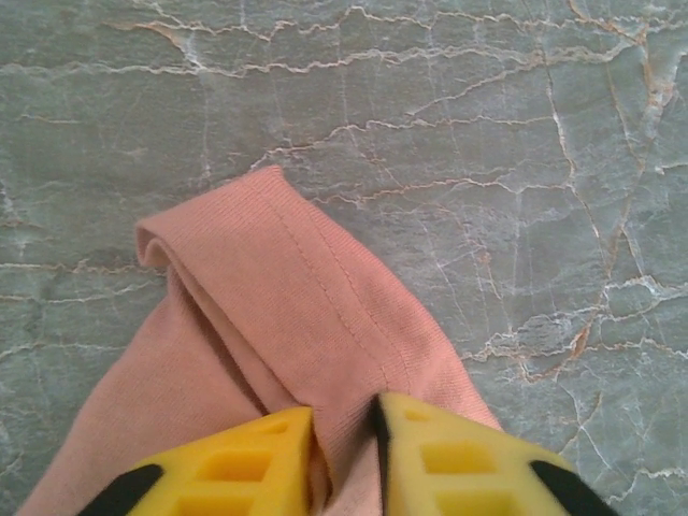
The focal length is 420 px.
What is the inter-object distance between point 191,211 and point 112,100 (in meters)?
0.031

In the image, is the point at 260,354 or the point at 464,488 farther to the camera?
the point at 260,354

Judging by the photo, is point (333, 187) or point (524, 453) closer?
point (524, 453)

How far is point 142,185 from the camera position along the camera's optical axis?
0.093 metres

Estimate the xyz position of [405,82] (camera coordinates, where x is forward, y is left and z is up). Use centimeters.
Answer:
(10.9, -1.7, 4.6)

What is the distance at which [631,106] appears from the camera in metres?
0.127

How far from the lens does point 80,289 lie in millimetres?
90

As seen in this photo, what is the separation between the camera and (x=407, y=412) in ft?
0.255

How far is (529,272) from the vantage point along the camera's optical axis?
0.385 feet

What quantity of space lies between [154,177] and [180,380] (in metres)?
0.045

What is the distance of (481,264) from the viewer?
0.114 meters

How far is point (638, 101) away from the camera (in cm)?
12.7

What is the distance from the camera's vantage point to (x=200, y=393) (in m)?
0.089

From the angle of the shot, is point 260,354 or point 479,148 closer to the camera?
point 260,354

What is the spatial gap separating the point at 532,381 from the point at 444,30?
9.9 centimetres

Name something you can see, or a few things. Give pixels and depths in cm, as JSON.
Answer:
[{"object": "hemmed sleeve", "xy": [280, 289], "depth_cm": 9.2}]

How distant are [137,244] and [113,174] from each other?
0.016 m

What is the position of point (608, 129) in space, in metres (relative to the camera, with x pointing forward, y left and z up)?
(0.124, -0.080, 0.039)
